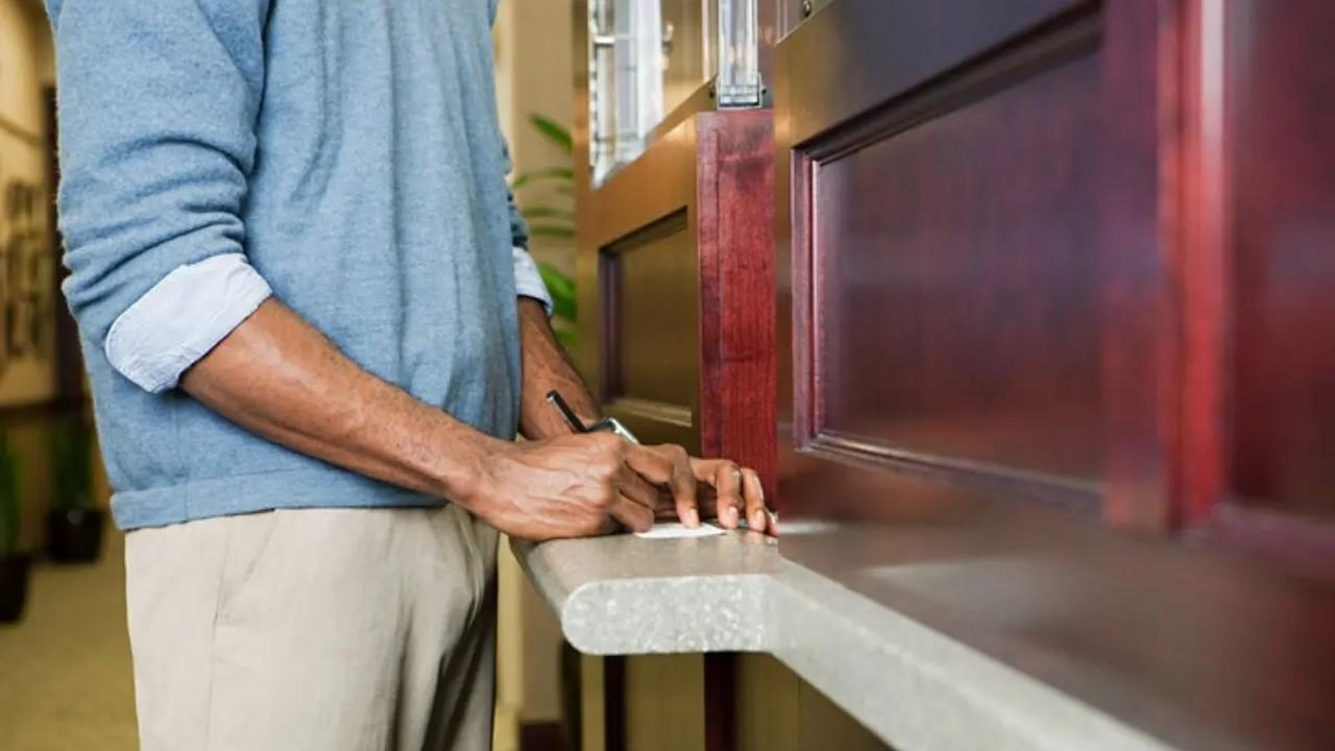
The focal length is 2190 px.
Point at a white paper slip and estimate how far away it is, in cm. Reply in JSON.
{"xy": [678, 531], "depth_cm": 169.6}
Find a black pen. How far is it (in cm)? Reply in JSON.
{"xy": [589, 428], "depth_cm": 196.4}
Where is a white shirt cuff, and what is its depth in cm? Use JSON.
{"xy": [181, 321], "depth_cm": 162.9}
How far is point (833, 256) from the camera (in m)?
1.47
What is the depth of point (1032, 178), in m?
1.19
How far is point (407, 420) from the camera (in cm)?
168.3
